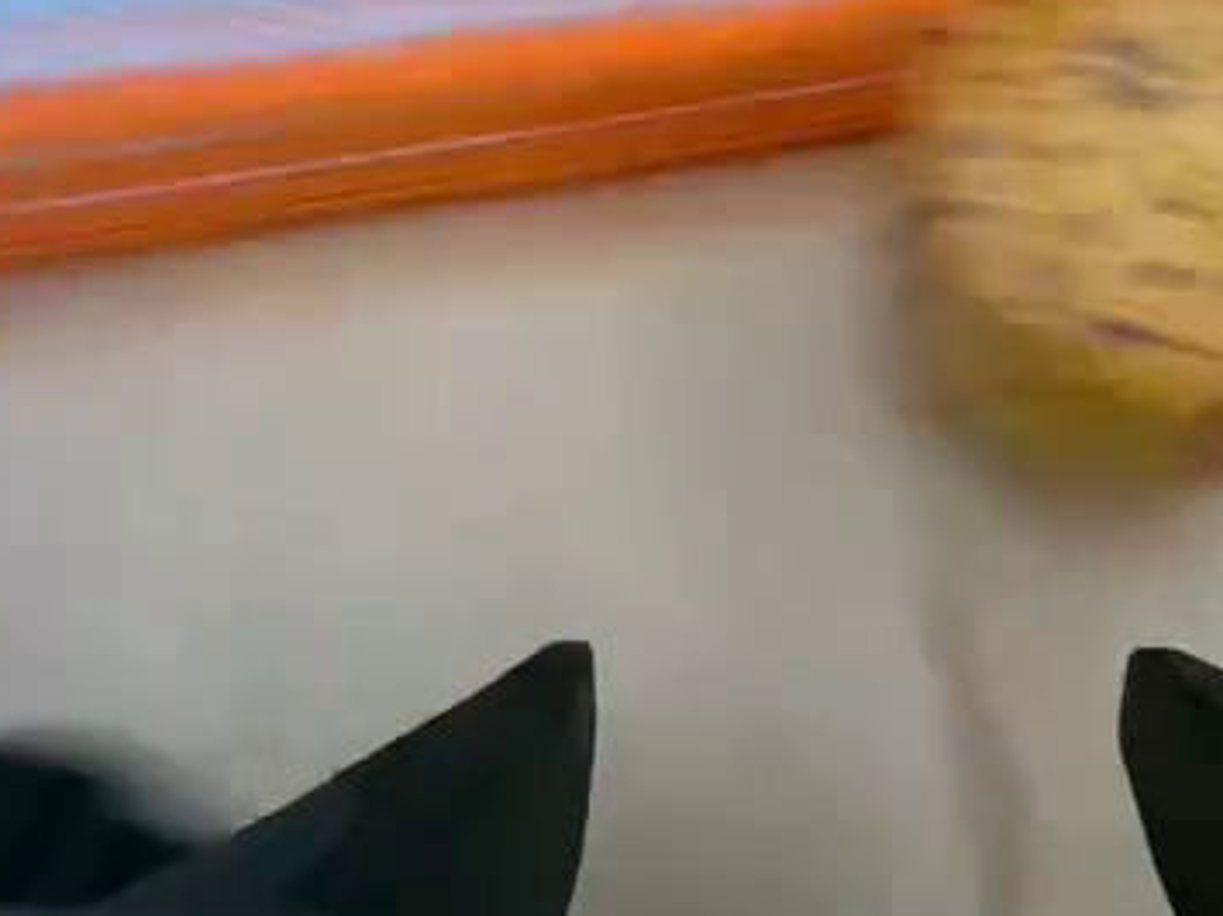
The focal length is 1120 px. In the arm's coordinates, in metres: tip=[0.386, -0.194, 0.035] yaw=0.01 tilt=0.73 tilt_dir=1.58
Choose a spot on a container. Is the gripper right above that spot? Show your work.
Container: at (1193, 198)
Where the gripper would land: (818, 761)
Gap right in the picture ≈ 0.043 m
Gap up in the picture ≈ 0.060 m
Picture right, in the arm's axes = (cos(yaw), sin(yaw)) = (cos(0.01), sin(0.01)) = (1.000, 0.010)
Picture up, in the arm's axes = (-sin(yaw), cos(yaw)) = (-0.010, 1.000)
Move = gap right · picture right + gap up · picture up = 0.043 · (1.000, 0.010) + 0.060 · (-0.010, 1.000) = (0.042, 0.060) m
Goal = tip + move = (0.386, -0.194) + (0.042, 0.060) = (0.428, -0.134) m
Length of the move = √(0.042² + 0.060²) = 0.073 m
Lined up (within 0.02 m)? 0.073 ≥ 0.02, so no
